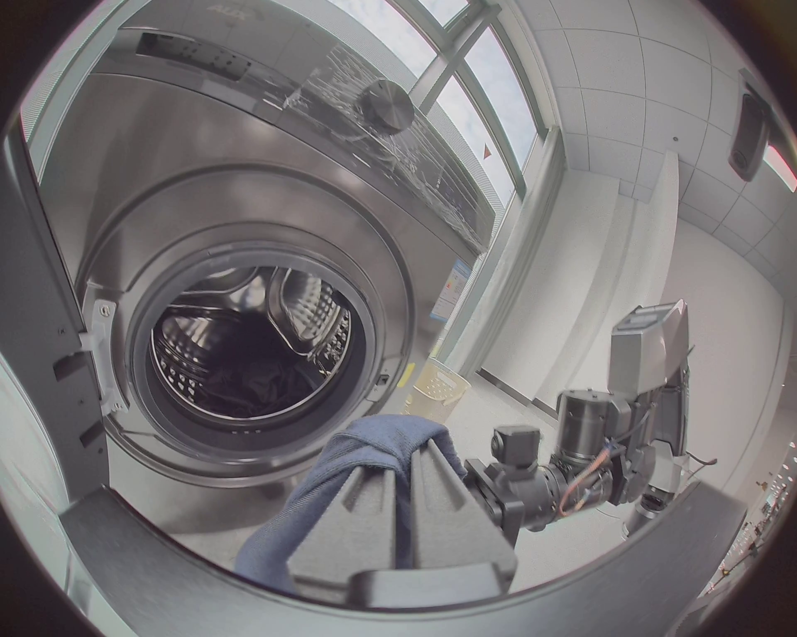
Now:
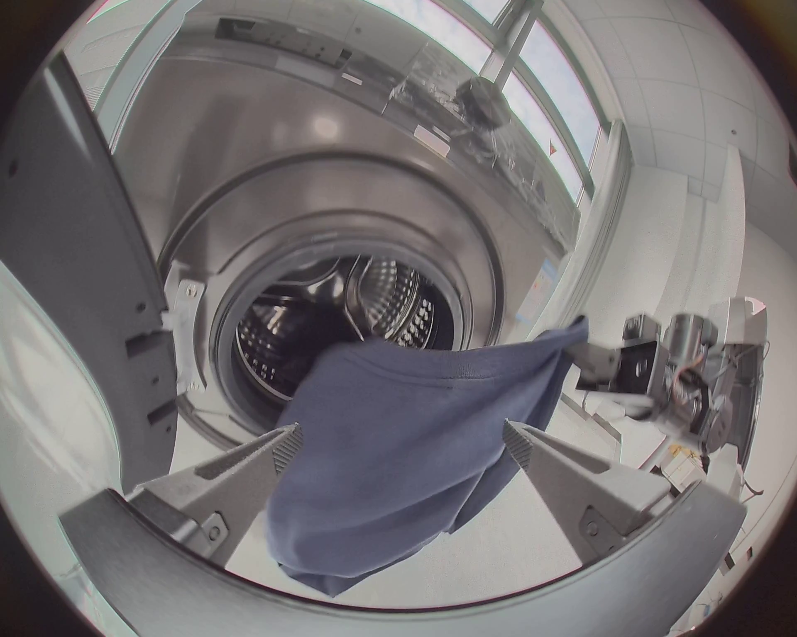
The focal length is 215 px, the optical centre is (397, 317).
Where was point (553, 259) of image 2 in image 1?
[467, 259]
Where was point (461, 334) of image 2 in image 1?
[373, 339]
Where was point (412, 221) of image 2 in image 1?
[310, 229]
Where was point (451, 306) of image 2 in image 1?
[358, 312]
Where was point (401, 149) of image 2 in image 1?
[295, 157]
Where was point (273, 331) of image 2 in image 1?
[199, 343]
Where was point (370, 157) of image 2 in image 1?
[263, 168]
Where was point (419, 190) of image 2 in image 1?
[315, 199]
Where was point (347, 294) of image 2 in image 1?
[269, 301]
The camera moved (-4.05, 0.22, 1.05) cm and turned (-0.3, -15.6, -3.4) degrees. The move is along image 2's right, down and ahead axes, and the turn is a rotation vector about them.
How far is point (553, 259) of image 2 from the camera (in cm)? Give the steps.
In image 1: (467, 259)
Lens distortion: too large to triangulate
Depth by eye ~ 30.9 cm
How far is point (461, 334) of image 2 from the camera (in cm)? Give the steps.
In image 1: (373, 339)
Lens distortion: small
Corrected for the turn = (373, 339) rotated by (0.3, 15.6, 3.4) degrees = (431, 338)
Disparity in x = 431 - 461 = -30 px
Pixels from centre = 431 - 397 = 34 px
Depth = (focal length * move right - pixels from centre * move ahead) / disparity = (215 * (-4.05) - 34 * 1.05) / (-30) = (-870.75 - 35.7) / (-30) = -906.45 / (-30) = 30.2 cm
